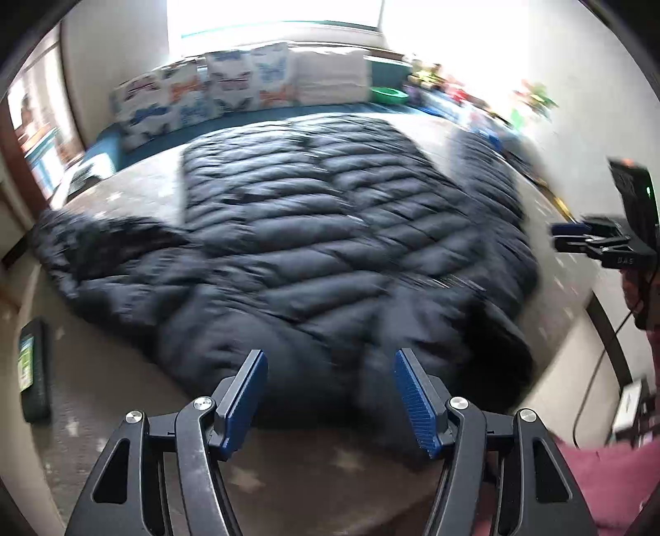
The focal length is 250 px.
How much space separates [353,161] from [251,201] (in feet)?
0.63

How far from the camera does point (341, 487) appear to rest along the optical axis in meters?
0.17

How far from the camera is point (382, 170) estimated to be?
0.38 metres

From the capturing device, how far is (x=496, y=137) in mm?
1266

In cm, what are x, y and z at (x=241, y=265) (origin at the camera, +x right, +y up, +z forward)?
(-8.9, 1.8, 24.1)

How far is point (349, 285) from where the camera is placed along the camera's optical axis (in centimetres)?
23.8

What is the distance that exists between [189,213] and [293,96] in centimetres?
158.2

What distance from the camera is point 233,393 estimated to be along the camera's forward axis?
0.277 feet

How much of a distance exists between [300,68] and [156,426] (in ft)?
6.21

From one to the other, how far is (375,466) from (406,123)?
79.2 centimetres

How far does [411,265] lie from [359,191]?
0.461ft

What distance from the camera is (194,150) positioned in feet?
1.30

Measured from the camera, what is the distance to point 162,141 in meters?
1.10

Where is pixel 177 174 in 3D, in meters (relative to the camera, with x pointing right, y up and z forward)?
(-0.298, 0.211, 0.392)

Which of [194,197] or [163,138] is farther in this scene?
[163,138]

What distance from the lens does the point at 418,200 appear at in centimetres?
33.8

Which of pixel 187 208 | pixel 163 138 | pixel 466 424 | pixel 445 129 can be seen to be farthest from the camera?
pixel 163 138

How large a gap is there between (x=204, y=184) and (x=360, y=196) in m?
0.23

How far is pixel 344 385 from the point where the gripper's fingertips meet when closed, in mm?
78

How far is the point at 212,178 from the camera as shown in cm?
34.1

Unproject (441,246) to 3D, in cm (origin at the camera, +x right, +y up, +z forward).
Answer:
(13.4, 4.6, 29.0)

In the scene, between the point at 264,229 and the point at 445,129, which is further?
the point at 445,129

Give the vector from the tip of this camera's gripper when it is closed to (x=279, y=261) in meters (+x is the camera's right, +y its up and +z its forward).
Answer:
(-0.052, 0.057, 0.118)

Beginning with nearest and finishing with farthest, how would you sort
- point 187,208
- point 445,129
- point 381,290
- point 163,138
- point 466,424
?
point 466,424 → point 381,290 → point 187,208 → point 445,129 → point 163,138

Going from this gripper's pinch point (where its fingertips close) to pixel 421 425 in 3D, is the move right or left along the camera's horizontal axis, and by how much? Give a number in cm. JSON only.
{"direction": "right", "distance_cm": 3.3}

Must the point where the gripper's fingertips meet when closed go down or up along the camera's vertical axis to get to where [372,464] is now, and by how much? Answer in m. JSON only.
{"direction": "down", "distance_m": 0.131}

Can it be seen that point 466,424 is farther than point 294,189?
No
